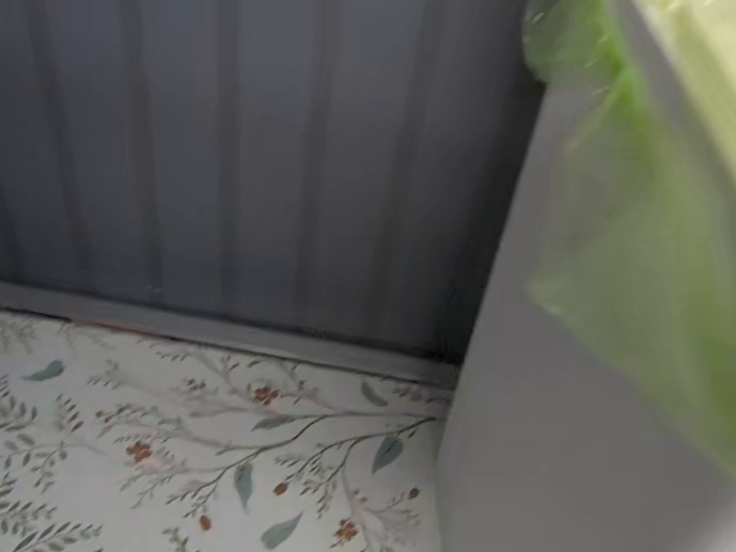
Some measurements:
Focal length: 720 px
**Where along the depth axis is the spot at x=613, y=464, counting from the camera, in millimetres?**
That's 220 mm.

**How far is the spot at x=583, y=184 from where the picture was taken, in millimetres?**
Its depth is about 226 mm.

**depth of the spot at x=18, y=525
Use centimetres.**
About 41.0 cm.

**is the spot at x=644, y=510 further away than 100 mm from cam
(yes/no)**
yes

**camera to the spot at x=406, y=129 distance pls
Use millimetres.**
Approximately 447 mm.

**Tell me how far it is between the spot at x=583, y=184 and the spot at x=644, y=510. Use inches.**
They're about 3.6 in apart.

